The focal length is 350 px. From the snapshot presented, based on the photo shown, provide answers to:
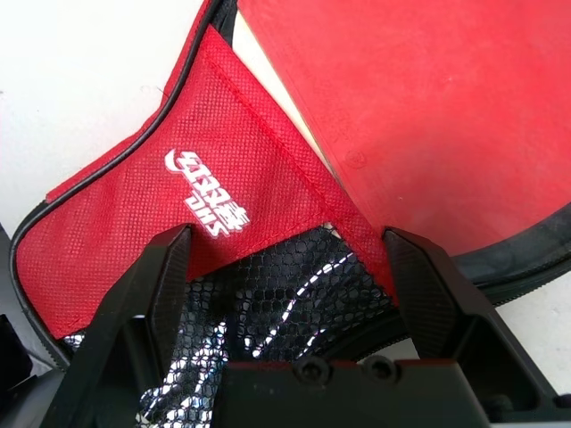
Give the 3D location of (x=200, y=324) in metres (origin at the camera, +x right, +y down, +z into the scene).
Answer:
(-0.037, 0.051, 0.160)

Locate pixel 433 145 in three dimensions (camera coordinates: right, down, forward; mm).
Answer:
(66, -29, 151)

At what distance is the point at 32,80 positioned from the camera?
17.0 centimetres

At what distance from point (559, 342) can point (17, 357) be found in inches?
9.86

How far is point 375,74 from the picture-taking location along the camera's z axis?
0.152 m

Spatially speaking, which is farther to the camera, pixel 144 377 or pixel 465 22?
pixel 465 22

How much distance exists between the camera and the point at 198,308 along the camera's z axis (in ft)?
0.526

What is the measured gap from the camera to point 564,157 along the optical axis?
0.474 feet

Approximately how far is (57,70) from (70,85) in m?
0.010

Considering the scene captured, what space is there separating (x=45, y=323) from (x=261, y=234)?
0.356ft

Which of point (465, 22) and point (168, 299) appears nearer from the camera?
point (168, 299)

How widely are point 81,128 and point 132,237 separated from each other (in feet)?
0.197

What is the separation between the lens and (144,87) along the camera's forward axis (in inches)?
6.46

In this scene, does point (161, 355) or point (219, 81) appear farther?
point (219, 81)

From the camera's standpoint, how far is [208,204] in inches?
6.07

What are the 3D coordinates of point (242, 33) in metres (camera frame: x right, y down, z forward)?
(-0.017, -0.081, 0.157)

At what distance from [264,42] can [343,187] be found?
74mm

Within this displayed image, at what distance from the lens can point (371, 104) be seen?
153 millimetres

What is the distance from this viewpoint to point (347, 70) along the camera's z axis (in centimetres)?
15.3

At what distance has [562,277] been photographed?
0.492ft

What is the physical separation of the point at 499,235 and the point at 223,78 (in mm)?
137
